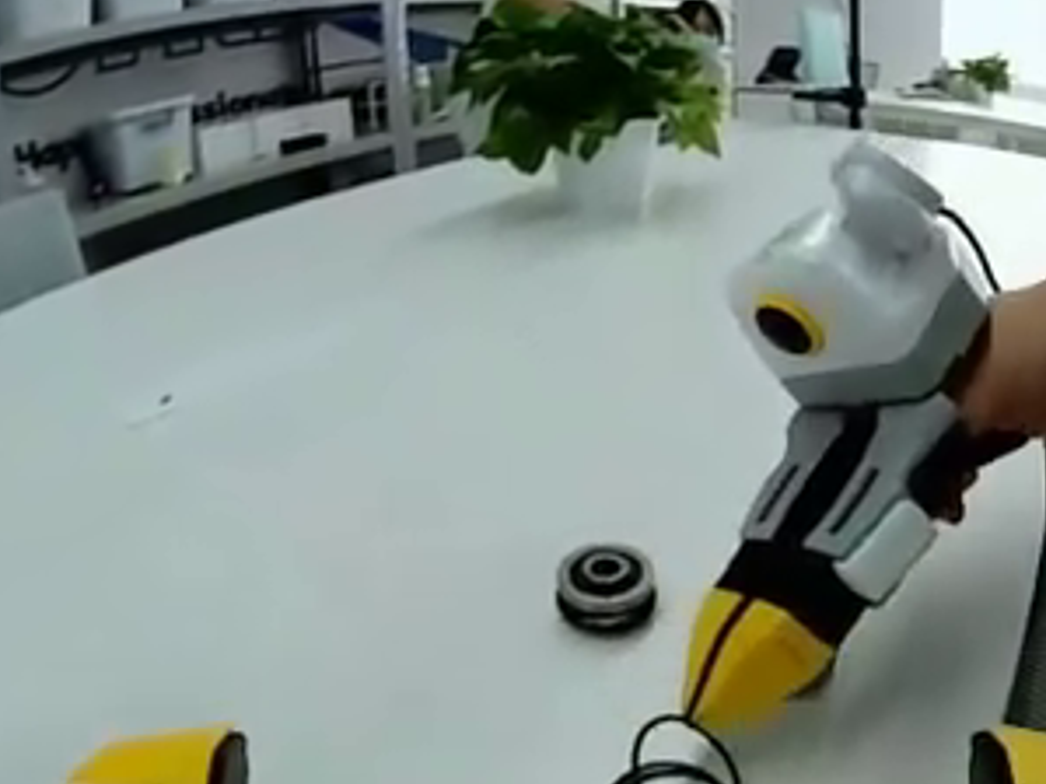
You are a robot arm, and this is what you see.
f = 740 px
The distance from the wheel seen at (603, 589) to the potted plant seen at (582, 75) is 74 centimetres.
